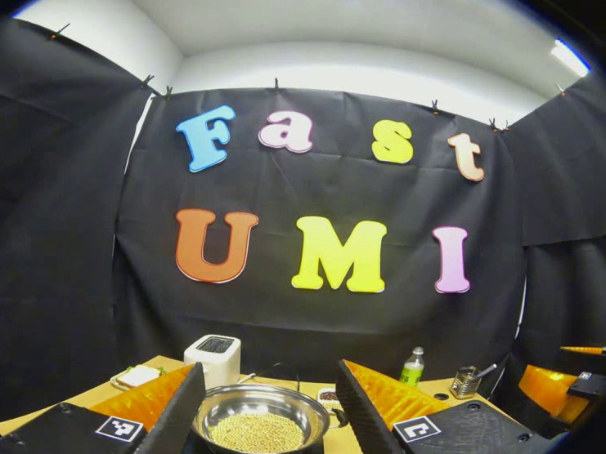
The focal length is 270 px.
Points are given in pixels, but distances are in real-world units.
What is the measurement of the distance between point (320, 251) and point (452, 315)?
57.3cm

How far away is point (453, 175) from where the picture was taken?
37.03 inches

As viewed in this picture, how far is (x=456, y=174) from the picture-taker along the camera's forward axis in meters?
0.943

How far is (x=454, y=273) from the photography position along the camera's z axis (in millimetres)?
833

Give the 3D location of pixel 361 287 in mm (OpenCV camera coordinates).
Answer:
(204, 227, 852)

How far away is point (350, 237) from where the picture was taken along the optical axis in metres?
0.906

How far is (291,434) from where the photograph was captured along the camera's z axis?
1.065 feet

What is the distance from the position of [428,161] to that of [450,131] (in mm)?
267

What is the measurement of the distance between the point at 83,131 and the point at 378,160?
116.9 cm

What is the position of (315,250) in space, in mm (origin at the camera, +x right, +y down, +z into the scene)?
(43, 90, 898)

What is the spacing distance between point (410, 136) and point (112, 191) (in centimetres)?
124.9

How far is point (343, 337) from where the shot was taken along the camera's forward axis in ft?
2.630

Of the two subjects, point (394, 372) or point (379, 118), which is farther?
point (379, 118)

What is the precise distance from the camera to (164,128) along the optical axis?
99.8 centimetres

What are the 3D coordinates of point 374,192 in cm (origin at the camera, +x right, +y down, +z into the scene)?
(26.9, -15.2, 95.5)

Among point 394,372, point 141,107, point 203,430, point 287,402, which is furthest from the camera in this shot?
point 141,107

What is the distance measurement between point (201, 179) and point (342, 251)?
24.33 inches

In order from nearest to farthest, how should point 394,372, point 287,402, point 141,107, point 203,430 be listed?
point 203,430
point 287,402
point 394,372
point 141,107

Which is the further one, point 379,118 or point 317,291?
point 379,118

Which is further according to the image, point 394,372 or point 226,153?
point 226,153

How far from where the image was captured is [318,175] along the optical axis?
972mm

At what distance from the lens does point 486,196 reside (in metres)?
0.896

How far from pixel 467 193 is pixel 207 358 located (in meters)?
1.122
